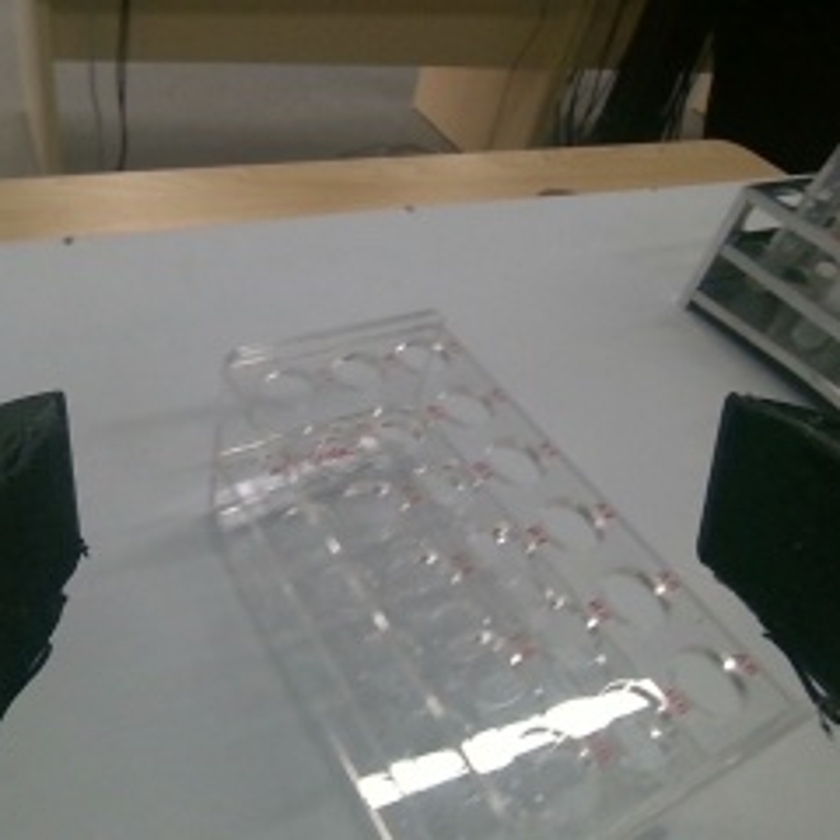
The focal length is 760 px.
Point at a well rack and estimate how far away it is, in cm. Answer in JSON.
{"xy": [477, 561], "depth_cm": 19.0}
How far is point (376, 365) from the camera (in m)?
0.24
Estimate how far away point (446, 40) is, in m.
1.69
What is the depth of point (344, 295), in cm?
38.4
